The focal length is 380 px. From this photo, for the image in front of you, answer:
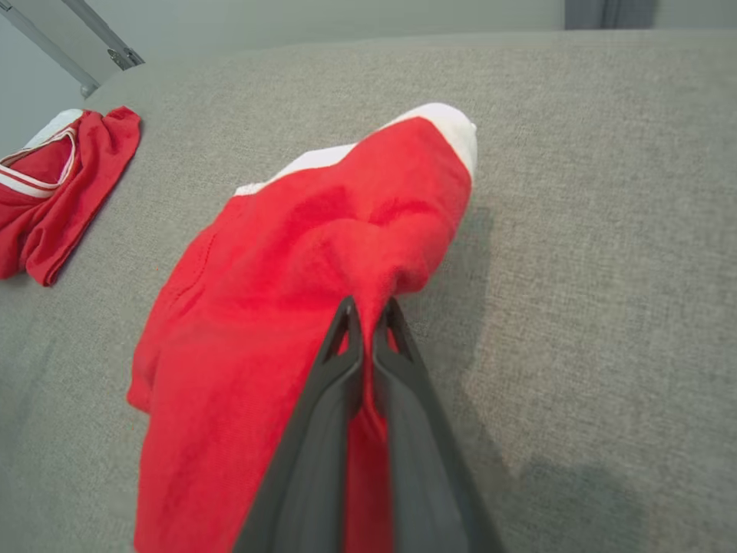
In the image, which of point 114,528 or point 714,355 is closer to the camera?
point 714,355

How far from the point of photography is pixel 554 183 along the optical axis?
0.574ft

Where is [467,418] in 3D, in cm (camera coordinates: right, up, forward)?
(3.9, -5.5, 14.8)

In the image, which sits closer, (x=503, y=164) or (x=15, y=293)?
(x=503, y=164)

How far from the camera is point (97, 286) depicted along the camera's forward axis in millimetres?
264

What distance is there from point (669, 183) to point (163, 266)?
275 mm

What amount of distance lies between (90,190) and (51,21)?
2.069 ft

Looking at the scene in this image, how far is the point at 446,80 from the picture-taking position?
0.227 meters

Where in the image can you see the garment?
[293,285]

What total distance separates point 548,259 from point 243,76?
285mm

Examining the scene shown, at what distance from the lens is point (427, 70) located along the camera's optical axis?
0.237m

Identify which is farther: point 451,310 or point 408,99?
point 408,99

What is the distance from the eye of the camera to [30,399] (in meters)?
0.250

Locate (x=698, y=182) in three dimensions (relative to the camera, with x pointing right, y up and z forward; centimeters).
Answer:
(13.5, 3.8, 15.5)

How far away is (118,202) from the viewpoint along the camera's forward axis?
0.971ft

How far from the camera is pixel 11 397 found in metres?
0.259

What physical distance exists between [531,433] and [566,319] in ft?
0.149

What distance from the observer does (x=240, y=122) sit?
0.282 metres
